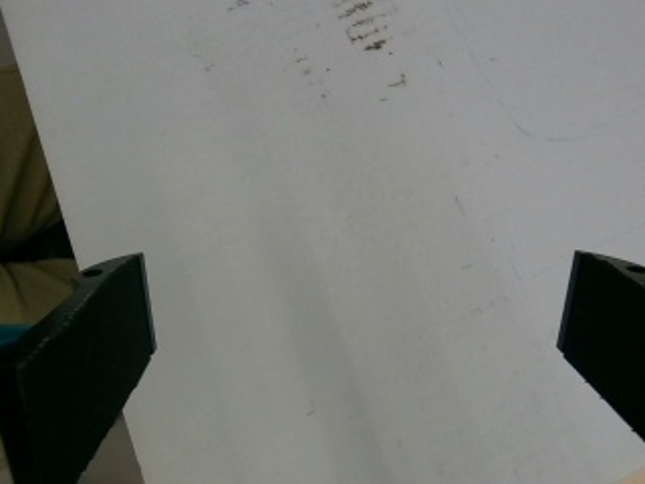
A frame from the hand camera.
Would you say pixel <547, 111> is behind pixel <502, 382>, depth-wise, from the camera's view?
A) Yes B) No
A
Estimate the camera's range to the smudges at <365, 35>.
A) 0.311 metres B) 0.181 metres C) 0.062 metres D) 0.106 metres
A
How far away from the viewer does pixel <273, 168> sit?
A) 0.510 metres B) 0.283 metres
B
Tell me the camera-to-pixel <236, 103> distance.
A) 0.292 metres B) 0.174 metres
A
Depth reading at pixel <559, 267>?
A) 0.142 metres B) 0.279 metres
B
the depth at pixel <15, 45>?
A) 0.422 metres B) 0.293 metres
B
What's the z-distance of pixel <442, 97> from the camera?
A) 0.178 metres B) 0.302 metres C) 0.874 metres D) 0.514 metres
B
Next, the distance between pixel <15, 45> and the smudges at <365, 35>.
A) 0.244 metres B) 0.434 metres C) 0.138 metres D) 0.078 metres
A
